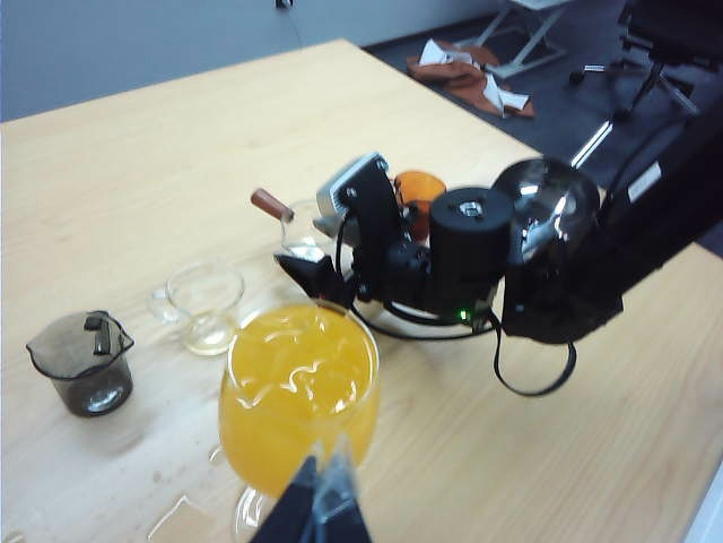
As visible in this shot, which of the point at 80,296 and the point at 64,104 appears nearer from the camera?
the point at 80,296

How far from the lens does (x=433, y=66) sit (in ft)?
8.995

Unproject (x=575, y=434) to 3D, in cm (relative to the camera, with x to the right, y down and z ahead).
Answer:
(17.6, 14.0, 44.4)

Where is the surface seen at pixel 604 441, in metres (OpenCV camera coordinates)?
(0.201, 0.145, 0.444)

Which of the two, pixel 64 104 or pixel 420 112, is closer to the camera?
pixel 420 112

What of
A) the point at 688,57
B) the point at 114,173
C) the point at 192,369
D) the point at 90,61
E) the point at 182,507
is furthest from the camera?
the point at 688,57

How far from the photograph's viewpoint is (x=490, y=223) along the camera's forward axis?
1.186 ft

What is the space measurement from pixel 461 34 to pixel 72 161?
10.083 feet

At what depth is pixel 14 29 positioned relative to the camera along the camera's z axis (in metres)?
1.546

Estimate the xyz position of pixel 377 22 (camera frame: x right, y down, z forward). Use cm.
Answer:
(3.5, -130.8, 268.9)

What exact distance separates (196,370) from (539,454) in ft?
0.967

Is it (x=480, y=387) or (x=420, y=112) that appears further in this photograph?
(x=420, y=112)

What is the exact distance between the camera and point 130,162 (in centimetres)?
61.0

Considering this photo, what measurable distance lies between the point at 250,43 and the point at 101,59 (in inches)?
25.04

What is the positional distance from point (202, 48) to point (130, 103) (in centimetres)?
156.1

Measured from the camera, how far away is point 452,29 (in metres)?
3.180

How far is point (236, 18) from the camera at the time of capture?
2091 millimetres

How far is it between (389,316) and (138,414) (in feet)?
0.768

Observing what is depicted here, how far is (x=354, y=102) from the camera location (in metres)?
0.796

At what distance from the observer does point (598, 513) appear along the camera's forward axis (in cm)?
40.0

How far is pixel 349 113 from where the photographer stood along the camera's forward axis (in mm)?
771

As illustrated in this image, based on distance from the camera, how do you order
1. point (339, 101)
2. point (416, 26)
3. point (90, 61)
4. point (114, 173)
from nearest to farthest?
point (114, 173) < point (339, 101) < point (90, 61) < point (416, 26)

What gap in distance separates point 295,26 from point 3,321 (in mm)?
2216
